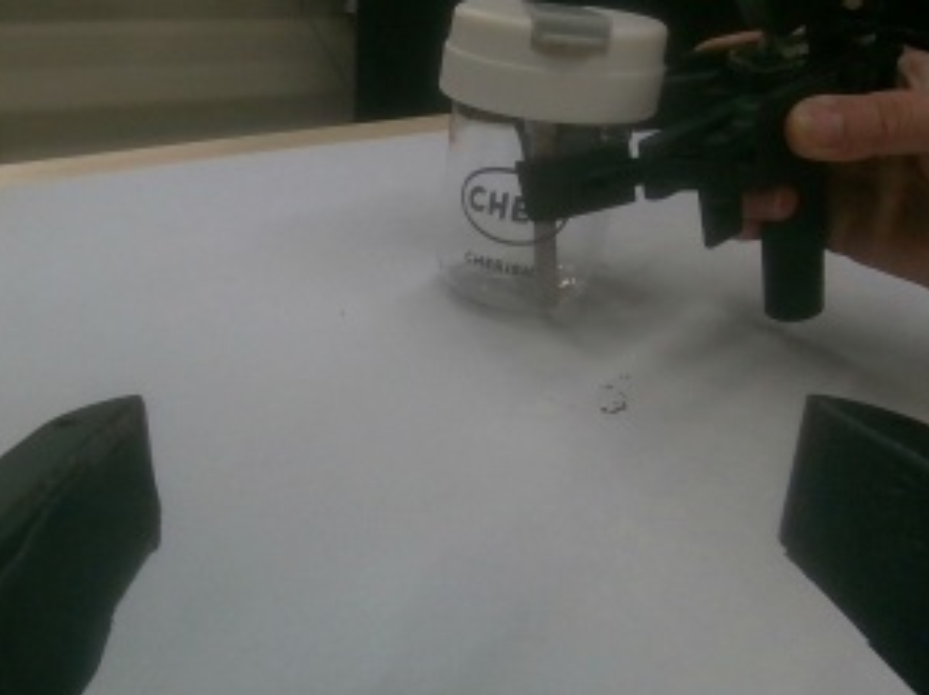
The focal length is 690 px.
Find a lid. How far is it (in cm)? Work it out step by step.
Location: (548, 61)
Edges: (446, 53), (663, 73)
Apparent size = sqrt((663 - 446)^2 + (73 - 53)^2) = 218 px
Real size: about 7.7 cm
Depth = focal length * real size / apparent size = 690 * 7.7 / 218 = 24.4 cm
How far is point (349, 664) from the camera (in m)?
0.15
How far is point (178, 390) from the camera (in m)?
0.23
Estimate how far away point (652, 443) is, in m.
0.23
